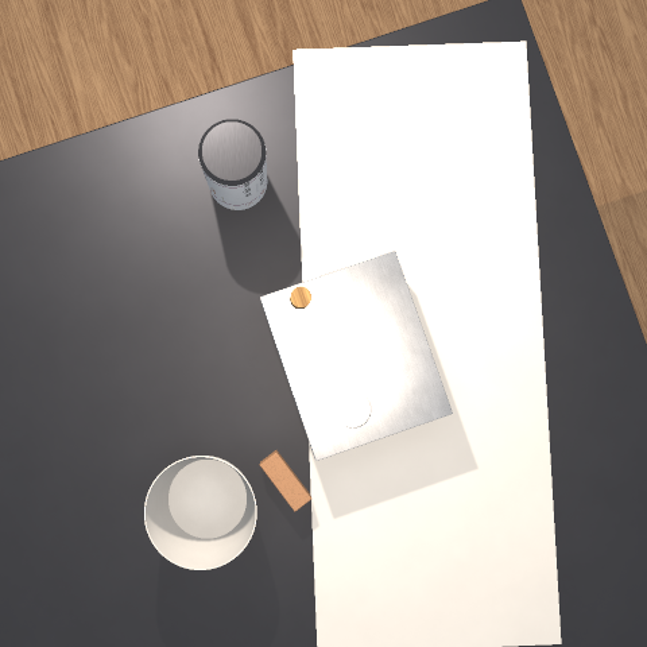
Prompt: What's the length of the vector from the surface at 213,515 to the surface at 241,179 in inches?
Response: 14.4 in

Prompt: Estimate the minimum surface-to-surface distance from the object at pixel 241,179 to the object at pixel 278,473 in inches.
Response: 10.6 in

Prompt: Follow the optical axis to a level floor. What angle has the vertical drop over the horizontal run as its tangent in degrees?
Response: 85°

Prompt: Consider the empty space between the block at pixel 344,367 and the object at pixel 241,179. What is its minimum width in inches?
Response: 4.1 in

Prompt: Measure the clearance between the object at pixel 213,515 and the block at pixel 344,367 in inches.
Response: 2.8 in

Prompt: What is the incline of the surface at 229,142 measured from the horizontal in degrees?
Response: 0°

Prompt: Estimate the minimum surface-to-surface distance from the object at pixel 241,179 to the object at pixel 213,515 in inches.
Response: 10.5 in

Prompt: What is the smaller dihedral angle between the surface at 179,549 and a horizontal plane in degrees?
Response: 81°

